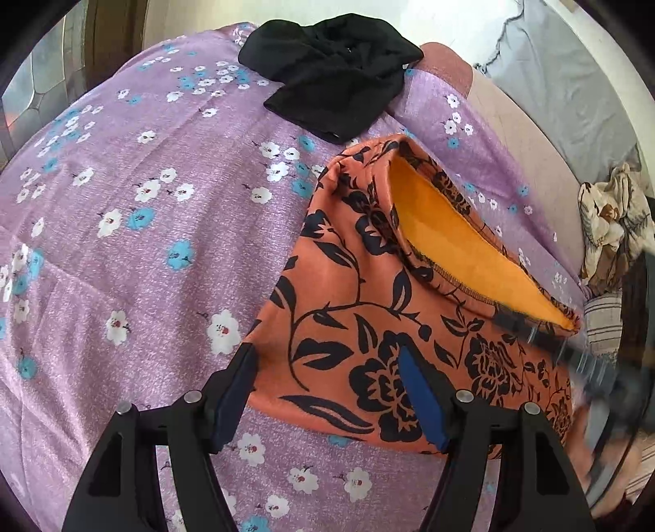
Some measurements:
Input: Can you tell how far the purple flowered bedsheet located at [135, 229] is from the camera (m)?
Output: Approx. 0.153 metres
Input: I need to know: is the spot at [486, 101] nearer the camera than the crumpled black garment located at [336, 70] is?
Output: No
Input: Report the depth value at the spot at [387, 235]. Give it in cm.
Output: Approx. 19.0 centimetres
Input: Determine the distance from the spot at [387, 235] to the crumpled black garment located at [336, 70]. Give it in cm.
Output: Approx. 26.3 centimetres
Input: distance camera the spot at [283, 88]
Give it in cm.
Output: Approx. 25.2 centimetres
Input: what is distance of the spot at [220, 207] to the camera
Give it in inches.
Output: Approx. 7.3 inches
